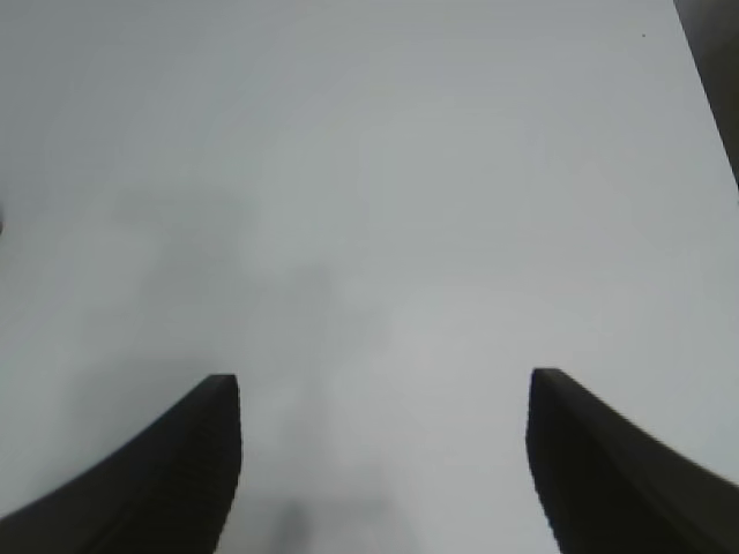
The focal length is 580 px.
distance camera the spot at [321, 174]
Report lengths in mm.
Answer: 409
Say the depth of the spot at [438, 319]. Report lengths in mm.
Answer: 353
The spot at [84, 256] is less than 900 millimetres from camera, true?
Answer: yes
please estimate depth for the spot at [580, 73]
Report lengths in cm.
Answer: 46.6
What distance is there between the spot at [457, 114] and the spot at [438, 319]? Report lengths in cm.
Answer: 17.2
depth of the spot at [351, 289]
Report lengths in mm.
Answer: 363
